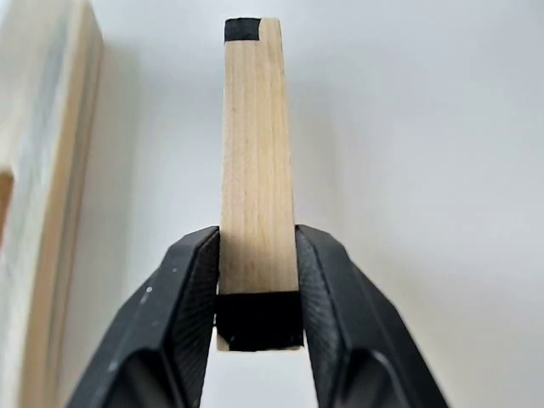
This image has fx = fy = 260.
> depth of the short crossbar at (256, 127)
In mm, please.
109
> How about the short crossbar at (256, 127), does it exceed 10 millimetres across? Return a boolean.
true
